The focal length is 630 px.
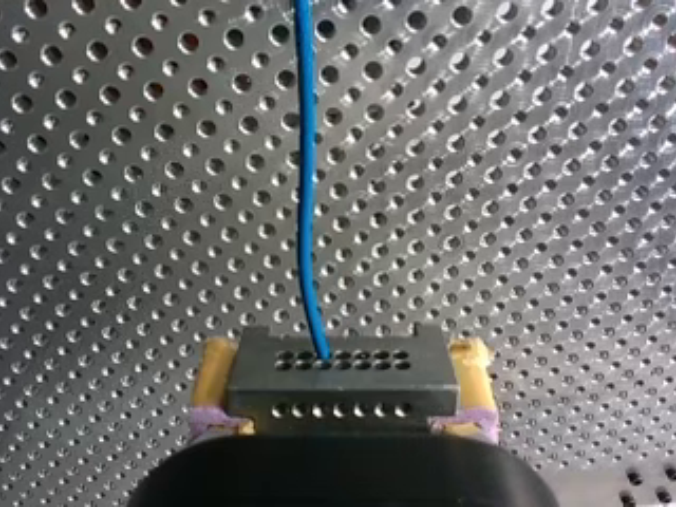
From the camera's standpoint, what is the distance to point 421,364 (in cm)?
11.5

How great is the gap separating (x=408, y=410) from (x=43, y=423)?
370 mm

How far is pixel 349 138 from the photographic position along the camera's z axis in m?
0.31

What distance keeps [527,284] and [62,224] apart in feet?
0.84

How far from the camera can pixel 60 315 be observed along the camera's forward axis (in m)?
0.36

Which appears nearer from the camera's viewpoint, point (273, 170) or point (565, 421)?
point (273, 170)

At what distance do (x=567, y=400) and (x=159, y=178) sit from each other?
11.89 inches

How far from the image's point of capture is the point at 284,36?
0.29 m

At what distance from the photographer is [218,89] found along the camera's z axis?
11.58 inches

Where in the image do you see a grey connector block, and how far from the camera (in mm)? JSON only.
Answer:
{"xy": [341, 379], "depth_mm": 111}

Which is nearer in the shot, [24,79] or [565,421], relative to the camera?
[24,79]

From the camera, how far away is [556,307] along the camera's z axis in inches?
15.05

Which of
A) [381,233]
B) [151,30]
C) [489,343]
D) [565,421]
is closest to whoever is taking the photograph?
[151,30]

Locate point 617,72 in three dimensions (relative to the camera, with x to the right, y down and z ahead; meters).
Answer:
(0.131, -0.085, 0.302)

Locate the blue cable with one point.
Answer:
(307,180)

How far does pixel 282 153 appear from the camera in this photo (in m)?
0.31

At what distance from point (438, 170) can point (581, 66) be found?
0.08 m

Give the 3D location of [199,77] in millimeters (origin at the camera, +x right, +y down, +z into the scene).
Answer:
(-63, -80, 291)

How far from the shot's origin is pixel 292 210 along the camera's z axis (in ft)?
1.09
